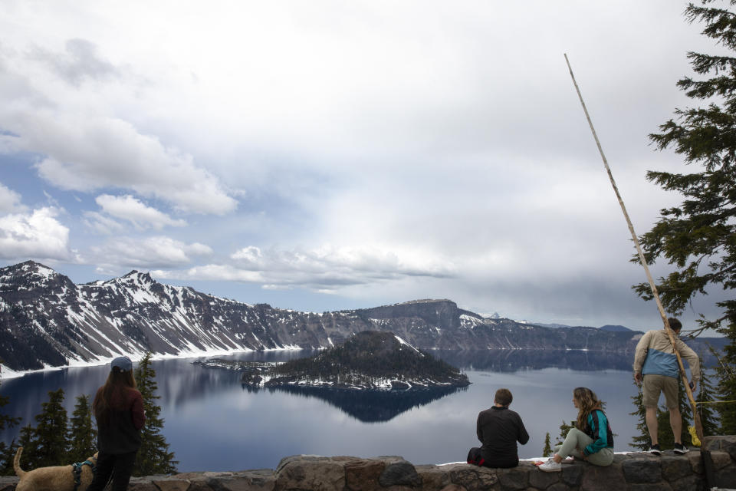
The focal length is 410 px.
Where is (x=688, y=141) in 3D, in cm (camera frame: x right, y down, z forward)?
(874, -284, 1113)

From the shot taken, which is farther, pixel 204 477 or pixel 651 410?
pixel 651 410

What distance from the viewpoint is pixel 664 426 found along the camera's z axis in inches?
933

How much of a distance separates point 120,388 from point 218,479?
2.00m

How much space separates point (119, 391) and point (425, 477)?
15.7 feet

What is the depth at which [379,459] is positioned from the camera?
6.67 meters

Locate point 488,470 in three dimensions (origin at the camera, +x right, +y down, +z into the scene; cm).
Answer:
(193, 359, 652)

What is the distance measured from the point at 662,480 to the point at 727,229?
7.02 m

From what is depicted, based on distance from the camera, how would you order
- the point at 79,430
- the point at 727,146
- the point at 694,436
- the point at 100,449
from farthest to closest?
1. the point at 79,430
2. the point at 727,146
3. the point at 694,436
4. the point at 100,449

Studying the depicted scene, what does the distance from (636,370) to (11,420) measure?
99.3ft

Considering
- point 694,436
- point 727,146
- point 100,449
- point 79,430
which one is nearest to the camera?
point 100,449

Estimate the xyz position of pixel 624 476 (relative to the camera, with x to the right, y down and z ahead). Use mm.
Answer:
(4224, 3795, 6719)

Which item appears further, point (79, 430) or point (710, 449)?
point (79, 430)

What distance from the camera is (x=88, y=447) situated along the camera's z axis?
26.6 meters

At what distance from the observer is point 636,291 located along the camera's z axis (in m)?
12.0

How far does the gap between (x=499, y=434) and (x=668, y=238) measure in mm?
8205

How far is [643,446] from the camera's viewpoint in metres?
23.2

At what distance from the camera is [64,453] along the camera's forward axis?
24.8 meters

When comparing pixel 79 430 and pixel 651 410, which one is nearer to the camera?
pixel 651 410

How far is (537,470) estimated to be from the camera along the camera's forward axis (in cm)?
659

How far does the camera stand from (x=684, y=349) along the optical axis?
7461 millimetres

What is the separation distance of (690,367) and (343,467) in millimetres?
6042

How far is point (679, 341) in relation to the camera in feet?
24.5
